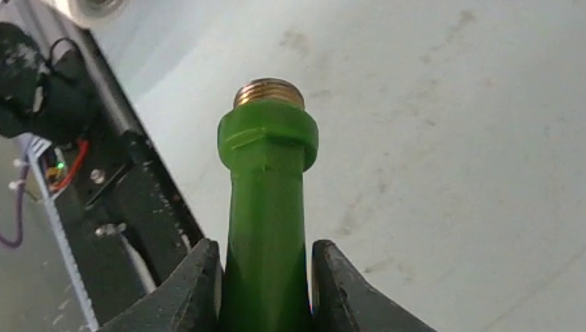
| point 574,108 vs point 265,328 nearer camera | Point 265,328. |
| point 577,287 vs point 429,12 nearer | Point 577,287. |
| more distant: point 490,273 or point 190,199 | Point 190,199. |
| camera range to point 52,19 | 69.9 centimetres. |
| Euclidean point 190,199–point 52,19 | 36.2 centimetres. |
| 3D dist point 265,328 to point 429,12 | 36.9 centimetres. |
